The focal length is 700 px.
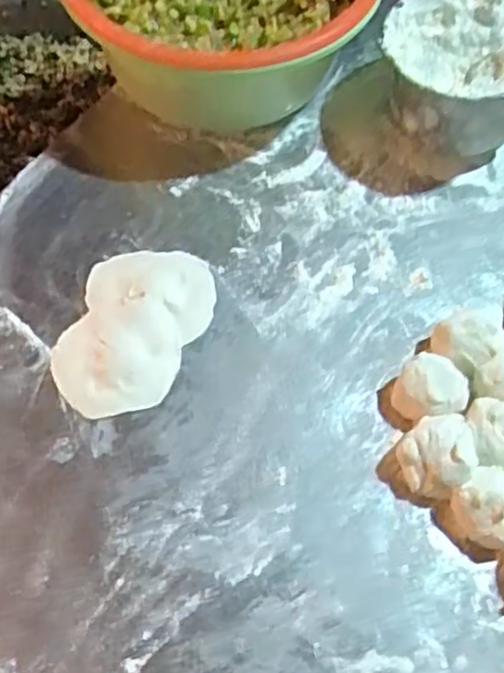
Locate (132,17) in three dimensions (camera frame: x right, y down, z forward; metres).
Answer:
(-0.101, -0.268, 0.604)

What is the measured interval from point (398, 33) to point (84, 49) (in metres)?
0.46

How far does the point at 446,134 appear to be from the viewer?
0.61 m

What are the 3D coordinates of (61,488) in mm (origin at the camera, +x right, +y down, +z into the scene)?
(-136, 109, 491)

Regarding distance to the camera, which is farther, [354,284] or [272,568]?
[354,284]

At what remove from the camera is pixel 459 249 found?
0.60 m

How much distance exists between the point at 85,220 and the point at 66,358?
0.444 feet

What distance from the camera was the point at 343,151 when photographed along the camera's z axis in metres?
0.65

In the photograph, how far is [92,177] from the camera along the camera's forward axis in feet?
2.07

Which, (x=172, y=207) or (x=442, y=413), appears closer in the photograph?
(x=442, y=413)

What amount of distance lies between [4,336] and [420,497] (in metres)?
0.34

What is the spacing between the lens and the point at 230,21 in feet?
2.06

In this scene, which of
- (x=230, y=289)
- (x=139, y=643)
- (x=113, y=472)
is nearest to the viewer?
(x=139, y=643)

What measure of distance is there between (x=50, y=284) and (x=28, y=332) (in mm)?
46

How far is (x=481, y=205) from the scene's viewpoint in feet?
2.04

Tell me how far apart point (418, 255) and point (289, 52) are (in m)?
0.19

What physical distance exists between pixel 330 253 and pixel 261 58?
6.34 inches

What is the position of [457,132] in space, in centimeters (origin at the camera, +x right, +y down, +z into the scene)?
(17.3, -17.2, 60.3)

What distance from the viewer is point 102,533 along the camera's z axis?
0.47 metres

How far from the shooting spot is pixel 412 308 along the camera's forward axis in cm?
57.0

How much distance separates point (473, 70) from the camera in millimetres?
598

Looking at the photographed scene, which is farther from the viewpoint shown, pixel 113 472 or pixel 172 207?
pixel 172 207

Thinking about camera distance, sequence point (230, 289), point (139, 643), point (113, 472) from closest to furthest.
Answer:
1. point (139, 643)
2. point (113, 472)
3. point (230, 289)
